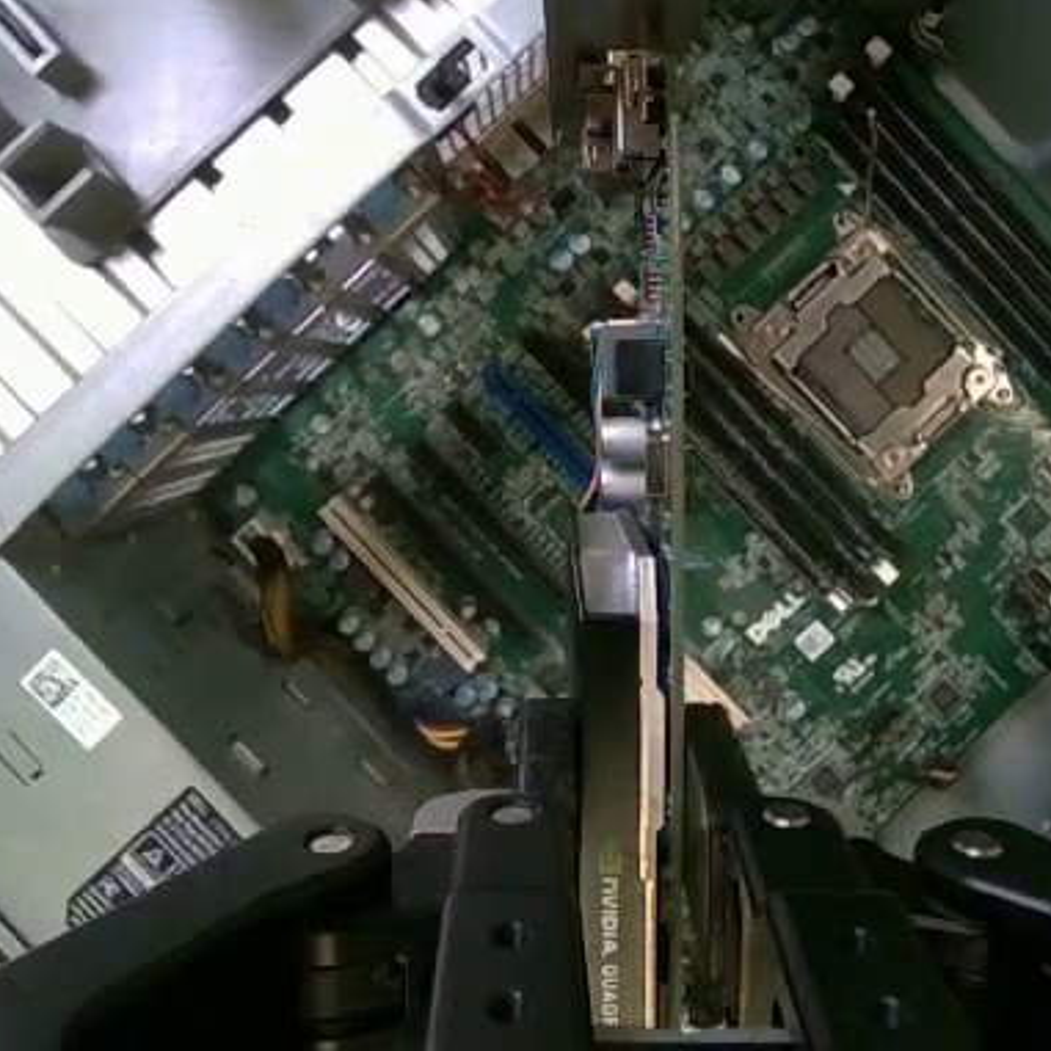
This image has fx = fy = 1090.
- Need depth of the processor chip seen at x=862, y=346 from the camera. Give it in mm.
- Maybe 431 mm.
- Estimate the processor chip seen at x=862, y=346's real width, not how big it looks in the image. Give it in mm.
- About 81 mm, judging by the image.
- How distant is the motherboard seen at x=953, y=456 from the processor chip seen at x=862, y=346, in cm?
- That's roughly 5.7 cm.
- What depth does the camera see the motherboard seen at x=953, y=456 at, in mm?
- The camera is 433 mm from the motherboard seen at x=953, y=456.
